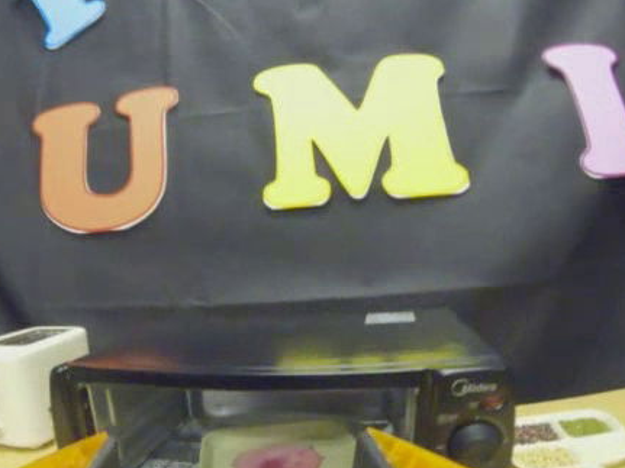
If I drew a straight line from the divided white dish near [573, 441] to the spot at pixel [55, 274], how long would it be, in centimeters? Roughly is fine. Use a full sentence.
The distance from the divided white dish near [573, 441] to the spot at pixel [55, 274] is 91 cm.
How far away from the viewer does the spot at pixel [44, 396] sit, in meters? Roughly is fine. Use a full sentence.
From where the picture was taken, the spot at pixel [44, 396] is about 0.57 m away.
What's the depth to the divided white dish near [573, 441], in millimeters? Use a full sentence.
The estimated depth of the divided white dish near [573, 441] from the camera is 446 mm.
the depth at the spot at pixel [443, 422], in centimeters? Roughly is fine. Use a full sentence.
From the lens, the spot at pixel [443, 422] is about 28 cm away.
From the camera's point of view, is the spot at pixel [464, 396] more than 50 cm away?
No
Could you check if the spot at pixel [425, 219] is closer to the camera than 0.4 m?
No
